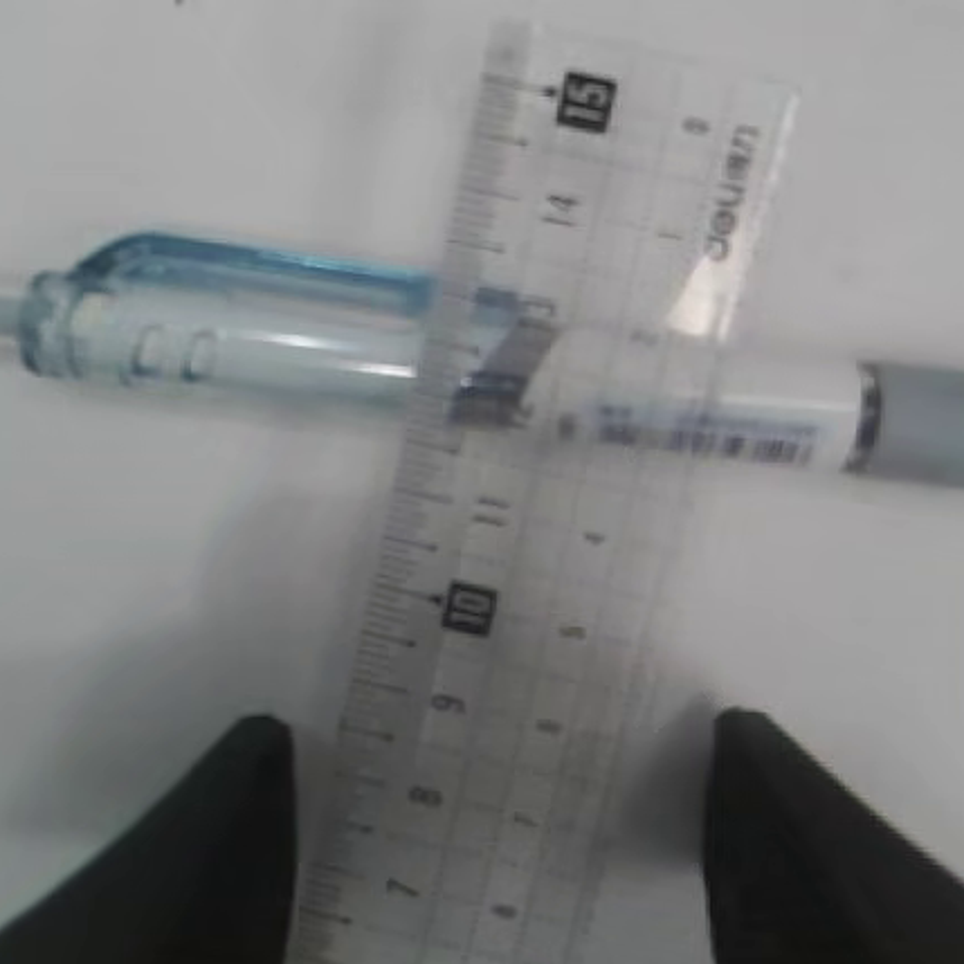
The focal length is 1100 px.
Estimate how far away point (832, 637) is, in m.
0.12
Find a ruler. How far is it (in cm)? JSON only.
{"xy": [621, 162], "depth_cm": 10.6}
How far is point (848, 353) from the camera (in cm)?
11.4
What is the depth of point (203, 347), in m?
0.11
